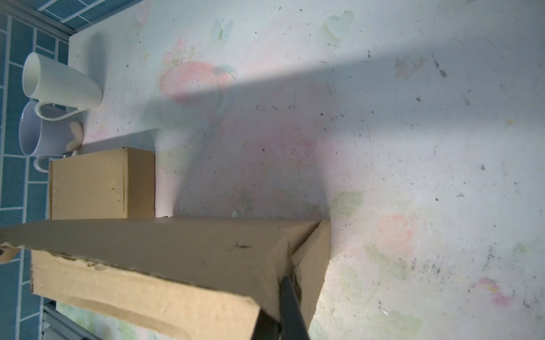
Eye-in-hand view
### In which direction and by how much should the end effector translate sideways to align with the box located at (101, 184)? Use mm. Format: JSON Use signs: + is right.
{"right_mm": -327}

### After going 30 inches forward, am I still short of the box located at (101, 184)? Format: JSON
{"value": false}

